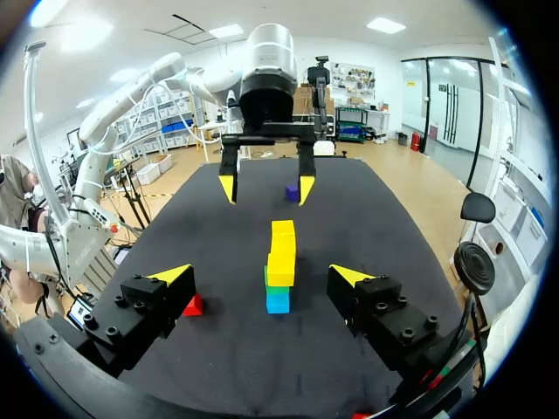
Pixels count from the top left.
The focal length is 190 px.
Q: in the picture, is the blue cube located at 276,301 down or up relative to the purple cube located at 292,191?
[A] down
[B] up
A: A
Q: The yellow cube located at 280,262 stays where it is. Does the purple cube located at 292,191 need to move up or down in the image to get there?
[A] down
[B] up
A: A
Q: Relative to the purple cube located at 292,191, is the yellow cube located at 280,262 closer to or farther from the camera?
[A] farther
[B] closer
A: B
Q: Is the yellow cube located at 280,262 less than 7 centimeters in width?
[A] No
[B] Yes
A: B
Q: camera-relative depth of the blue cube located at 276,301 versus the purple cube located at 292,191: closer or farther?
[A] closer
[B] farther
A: A
